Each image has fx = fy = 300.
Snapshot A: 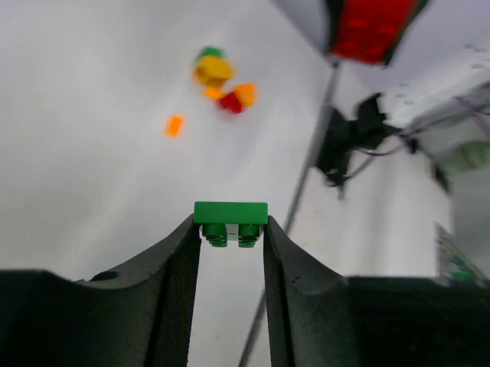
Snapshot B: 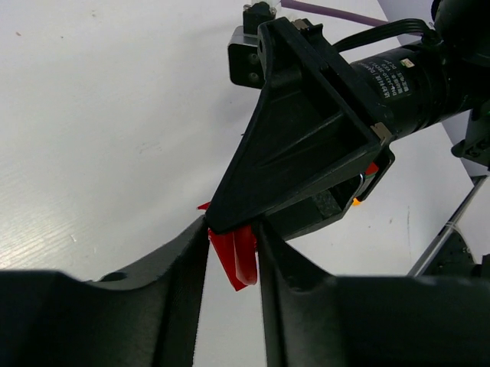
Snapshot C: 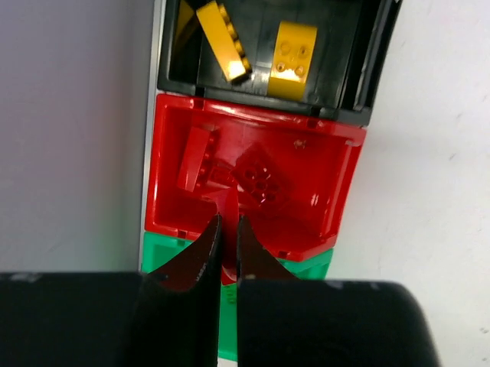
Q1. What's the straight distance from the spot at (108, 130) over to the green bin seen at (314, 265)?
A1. Roughly 23.1 centimeters.

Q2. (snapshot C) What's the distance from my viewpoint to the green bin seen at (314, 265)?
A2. Roughly 28.0 centimeters.

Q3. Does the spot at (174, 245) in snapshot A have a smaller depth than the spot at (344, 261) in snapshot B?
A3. Yes.

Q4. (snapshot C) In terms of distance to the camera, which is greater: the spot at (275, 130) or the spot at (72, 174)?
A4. The spot at (275, 130).

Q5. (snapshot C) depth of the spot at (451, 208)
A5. Roughly 31.1 centimeters.

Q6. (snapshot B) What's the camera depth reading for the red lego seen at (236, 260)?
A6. Roughly 15.5 centimeters.

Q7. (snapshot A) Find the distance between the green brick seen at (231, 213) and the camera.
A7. Roughly 12.3 centimeters.

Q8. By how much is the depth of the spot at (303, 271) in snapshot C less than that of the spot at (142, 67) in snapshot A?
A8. 14.4 centimeters.

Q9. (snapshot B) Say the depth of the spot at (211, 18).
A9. Roughly 41.7 centimeters.

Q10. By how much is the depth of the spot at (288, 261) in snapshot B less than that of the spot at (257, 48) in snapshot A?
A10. 49.1 centimeters.

